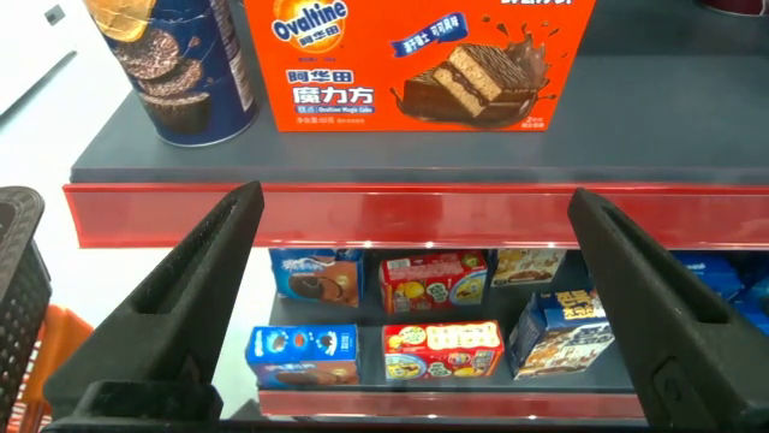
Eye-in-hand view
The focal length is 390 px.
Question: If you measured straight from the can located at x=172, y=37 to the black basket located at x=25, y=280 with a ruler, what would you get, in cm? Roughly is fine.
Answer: 20 centimetres

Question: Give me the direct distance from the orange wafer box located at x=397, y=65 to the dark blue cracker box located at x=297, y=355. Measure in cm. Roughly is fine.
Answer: 38 centimetres

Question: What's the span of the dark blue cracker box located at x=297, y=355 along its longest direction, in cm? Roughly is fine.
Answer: 13 centimetres

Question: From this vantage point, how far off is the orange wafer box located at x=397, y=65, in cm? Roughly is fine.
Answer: 22 centimetres

